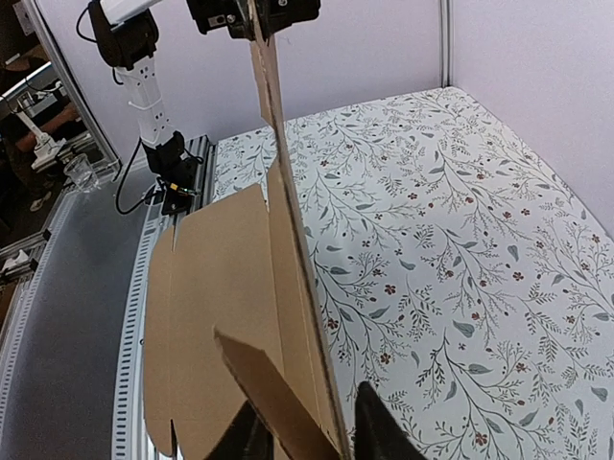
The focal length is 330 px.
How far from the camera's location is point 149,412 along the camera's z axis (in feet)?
1.250

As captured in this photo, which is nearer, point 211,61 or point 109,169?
point 211,61

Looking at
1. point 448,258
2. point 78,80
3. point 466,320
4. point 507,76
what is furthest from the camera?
point 78,80

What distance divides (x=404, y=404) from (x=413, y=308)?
0.136m

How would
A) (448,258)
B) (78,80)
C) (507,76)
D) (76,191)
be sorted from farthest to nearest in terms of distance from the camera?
1. (76,191)
2. (78,80)
3. (507,76)
4. (448,258)

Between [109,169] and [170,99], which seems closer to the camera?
[170,99]

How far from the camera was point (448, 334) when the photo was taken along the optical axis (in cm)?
39.0

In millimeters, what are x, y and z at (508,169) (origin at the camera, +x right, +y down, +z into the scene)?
(404, -119, 569)

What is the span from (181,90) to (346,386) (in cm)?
79.6

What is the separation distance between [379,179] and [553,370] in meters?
0.448

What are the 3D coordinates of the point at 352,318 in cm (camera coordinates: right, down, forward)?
(6.1, 12.5, 43.8)

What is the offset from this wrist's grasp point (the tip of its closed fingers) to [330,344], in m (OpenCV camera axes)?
(0.028, 0.103, 0.326)

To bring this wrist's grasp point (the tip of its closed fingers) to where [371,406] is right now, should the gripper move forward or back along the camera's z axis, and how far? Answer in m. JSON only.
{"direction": "back", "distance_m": 0.018}

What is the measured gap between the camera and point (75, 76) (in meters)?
0.658

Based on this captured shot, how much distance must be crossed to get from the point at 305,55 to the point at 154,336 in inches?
28.78

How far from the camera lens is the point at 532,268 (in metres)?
0.419

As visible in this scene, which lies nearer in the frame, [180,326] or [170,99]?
[180,326]

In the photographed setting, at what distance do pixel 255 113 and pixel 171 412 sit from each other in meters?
0.757

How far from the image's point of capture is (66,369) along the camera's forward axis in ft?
1.472

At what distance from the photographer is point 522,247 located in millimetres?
447

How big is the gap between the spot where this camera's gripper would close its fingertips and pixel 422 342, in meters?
0.346

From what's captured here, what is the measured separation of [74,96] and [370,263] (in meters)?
0.861

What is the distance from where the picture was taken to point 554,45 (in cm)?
41.8

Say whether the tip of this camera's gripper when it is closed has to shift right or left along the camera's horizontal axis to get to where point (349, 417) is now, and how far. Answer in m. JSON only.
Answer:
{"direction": "right", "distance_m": 0.048}

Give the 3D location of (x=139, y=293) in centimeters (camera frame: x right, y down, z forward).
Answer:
(-31.0, 12.0, 53.9)

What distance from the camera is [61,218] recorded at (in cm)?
78.8

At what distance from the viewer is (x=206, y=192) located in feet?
2.292
